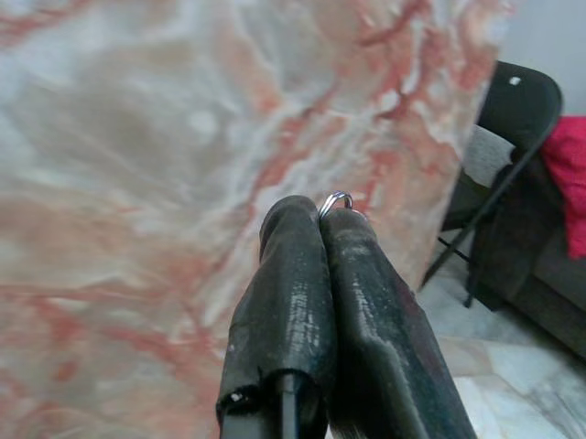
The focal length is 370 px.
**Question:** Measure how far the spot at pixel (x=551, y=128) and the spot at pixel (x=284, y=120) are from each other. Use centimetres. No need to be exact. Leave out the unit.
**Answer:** 78

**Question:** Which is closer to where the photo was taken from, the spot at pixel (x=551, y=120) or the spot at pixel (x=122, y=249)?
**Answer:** spot at pixel (x=122, y=249)

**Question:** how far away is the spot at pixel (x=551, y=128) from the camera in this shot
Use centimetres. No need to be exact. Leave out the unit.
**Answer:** 82

